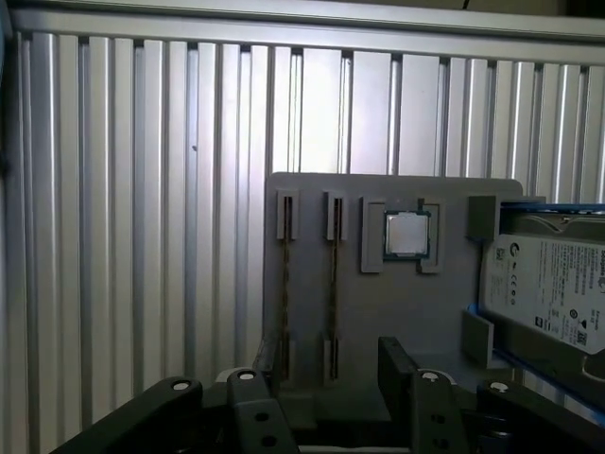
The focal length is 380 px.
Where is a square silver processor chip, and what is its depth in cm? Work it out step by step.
Pixel: (406, 235)
Edge pixels: (406, 212), (406, 257)
Span in the image = 257 - 212 = 45 px
Real span: about 3.5 cm
Distance from the camera = focal length * real span / span in the image = 380 * 3.5 / 45 = 29.6 cm
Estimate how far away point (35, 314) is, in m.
0.285
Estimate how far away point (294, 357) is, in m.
0.293
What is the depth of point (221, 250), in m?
0.291
